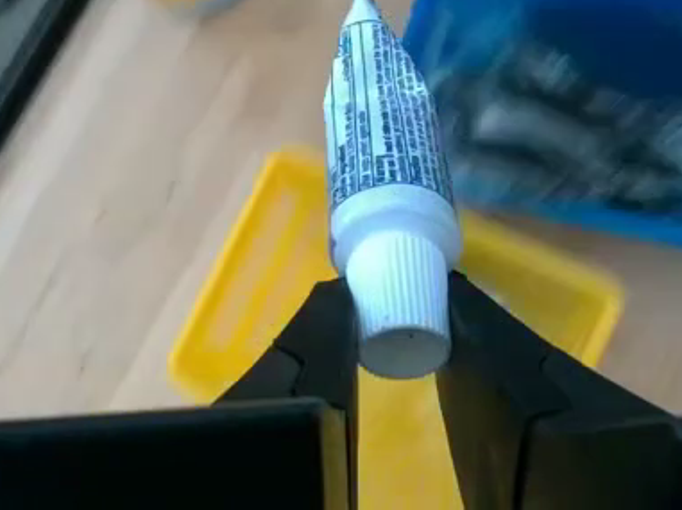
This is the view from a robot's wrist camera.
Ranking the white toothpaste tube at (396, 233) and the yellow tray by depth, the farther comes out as the yellow tray.
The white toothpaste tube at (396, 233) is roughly 2.2 cm across.
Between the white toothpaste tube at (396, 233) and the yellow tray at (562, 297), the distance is 13.5 cm.
